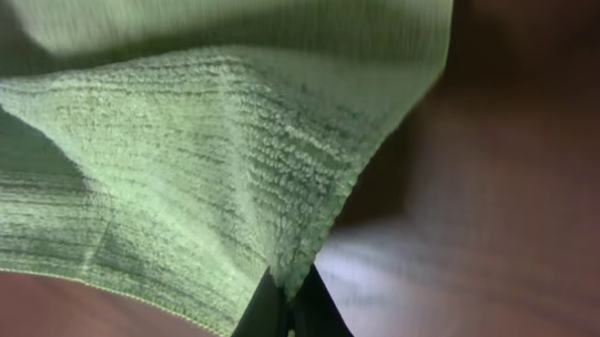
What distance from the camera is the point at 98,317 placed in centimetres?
25.1

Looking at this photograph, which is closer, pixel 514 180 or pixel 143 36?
pixel 514 180

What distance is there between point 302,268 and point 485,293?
10.1 cm

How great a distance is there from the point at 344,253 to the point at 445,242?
43 millimetres

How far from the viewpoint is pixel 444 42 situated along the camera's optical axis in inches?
5.00

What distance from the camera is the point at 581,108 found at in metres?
0.121

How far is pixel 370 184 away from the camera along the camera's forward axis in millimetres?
154

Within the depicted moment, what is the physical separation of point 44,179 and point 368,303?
176mm

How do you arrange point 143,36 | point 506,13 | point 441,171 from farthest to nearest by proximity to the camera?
point 143,36, point 441,171, point 506,13

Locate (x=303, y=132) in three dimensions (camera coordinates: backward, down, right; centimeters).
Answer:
(-10.6, -1.1, 0.1)

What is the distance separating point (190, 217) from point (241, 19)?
87 millimetres

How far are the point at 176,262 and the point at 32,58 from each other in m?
0.140

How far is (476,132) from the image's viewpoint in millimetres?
134

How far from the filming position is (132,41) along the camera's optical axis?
16.7 cm

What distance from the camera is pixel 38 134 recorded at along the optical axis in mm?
187

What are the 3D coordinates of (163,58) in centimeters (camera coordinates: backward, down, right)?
(-15.4, -4.9, -6.0)

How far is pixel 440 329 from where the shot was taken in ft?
0.525

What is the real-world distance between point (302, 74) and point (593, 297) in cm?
13.2

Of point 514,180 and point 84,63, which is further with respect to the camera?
point 84,63

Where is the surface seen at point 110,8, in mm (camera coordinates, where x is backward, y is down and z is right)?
(-167, -78, -92)

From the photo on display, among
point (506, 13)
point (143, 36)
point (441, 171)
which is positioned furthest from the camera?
point (143, 36)

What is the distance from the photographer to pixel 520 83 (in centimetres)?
12.5

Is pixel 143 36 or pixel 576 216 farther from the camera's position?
pixel 143 36
